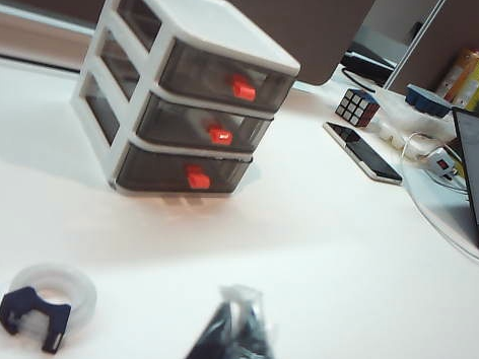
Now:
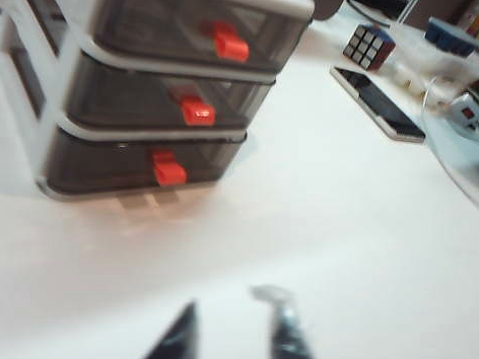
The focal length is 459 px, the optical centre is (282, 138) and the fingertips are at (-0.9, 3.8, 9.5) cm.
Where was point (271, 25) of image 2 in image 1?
[271, 80]
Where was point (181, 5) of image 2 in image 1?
[213, 64]
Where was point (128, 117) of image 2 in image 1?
[174, 137]
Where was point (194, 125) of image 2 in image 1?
[217, 144]
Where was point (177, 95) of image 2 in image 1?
[207, 124]
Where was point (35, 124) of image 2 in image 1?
[107, 145]
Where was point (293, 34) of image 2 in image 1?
[286, 86]
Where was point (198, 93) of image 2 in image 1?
[221, 124]
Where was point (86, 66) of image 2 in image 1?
[152, 101]
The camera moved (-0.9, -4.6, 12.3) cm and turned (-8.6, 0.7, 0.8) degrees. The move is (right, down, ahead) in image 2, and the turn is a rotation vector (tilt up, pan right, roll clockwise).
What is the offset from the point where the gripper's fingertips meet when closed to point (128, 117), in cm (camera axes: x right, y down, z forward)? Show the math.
Match in image 1: (174, 137)
Lens distortion: small
With the camera's turn undone = (174, 137) rotated by (8.6, -0.7, -0.8) degrees = (166, 69)
Shift in y = 69 - 117 = -48 px
Pixels from centre = 69 - 138 = -69 px
Depth = (focal length * move down - pixels from centre * move ahead) / shift = (459 * (-4.6) - (-69) * 12.3) / (-48) = (-2111.4 - (-848.7)) / (-48) = -1262.7 / (-48) = 26.3 cm
Right of the camera = (x - centre x) * depth / focal length = (128 - 282) * 26.3 / 459 = -8.8 cm
Down from the camera = (y - centre y) * depth / focal length = (117 - 138) * 26.3 / 459 = -1.2 cm
Offset = (right, down, depth) - fingertips = (-8.8, -1.2, 26.3) - (-0.9, 3.8, 9.5) = (-7.9, -5.0, 16.8) cm
If I closed now, would that point be between the fingertips? no
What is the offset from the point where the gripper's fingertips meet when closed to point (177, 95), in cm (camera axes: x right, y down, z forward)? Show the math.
Match in image 1: (207, 124)
Lens distortion: small
With the camera's turn undone = (207, 124) rotated by (8.6, -0.7, -0.8) degrees = (199, 55)
Shift in y = 55 - 95 = -40 px
Pixels from centre = 55 - 138 = -83 px
Depth = (focal length * move down - pixels from centre * move ahead) / shift = (459 * (-4.6) - (-83) * 12.3) / (-40) = (-2111.4 - (-1020.9)) / (-40) = -1090.5 / (-40) = 27.3 cm
Right of the camera = (x - centre x) * depth / focal length = (177 - 282) * 27.3 / 459 = -6.2 cm
Down from the camera = (y - centre y) * depth / focal length = (95 - 138) * 27.3 / 459 = -2.6 cm
Offset = (right, down, depth) - fingertips = (-6.2, -2.6, 27.3) - (-0.9, 3.8, 9.5) = (-5.3, -6.4, 17.8) cm
If I closed now, would that point be between the fingertips? no
